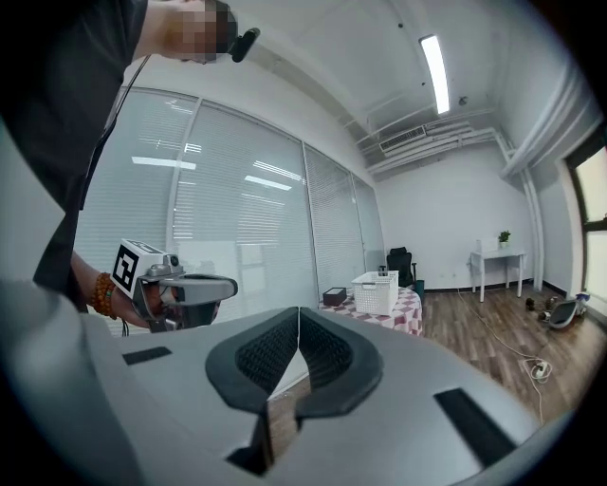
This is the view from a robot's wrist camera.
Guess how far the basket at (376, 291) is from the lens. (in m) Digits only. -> 0.77
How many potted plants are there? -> There is one potted plant.
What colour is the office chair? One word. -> Black
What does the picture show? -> A person holding a gripper device stands in a room with glass partitions, a table covered in a checkered cloth, a desk and a wooden floor, seen past the camera's own gripper jaws.
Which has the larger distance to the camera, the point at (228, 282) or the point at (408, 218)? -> point at (408, 218)
